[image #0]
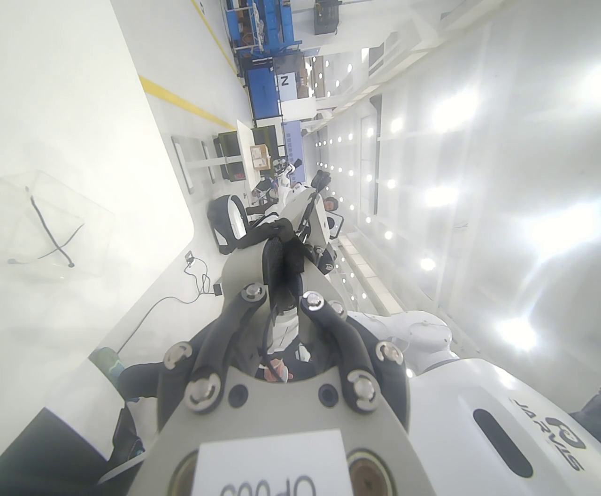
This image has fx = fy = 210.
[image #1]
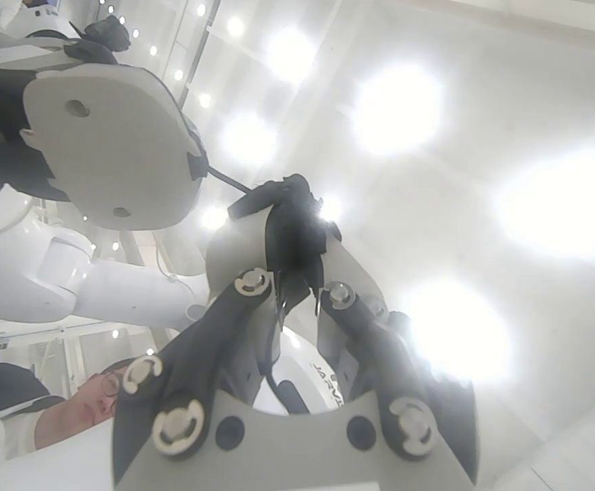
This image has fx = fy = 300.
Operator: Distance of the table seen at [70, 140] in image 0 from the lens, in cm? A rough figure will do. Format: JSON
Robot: {"result_cm": 29}
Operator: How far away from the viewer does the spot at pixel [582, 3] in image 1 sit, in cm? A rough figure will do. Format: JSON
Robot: {"result_cm": 318}
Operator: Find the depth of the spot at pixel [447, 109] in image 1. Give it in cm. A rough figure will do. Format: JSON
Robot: {"result_cm": 444}
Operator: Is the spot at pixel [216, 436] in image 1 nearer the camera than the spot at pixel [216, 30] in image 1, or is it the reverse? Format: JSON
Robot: {"result": "spot at pixel [216, 436] in image 1"}
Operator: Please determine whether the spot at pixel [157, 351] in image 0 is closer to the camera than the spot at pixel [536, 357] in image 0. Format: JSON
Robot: {"result": true}
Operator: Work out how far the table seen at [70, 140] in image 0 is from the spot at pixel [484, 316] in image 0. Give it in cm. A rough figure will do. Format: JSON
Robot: {"result_cm": 506}
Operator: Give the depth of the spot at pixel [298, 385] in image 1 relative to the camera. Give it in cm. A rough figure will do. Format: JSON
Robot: {"result_cm": 40}
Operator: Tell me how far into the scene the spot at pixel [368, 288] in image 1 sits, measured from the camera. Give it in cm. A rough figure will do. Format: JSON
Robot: {"result_cm": 10}
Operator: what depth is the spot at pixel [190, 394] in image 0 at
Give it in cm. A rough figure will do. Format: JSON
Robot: {"result_cm": 6}
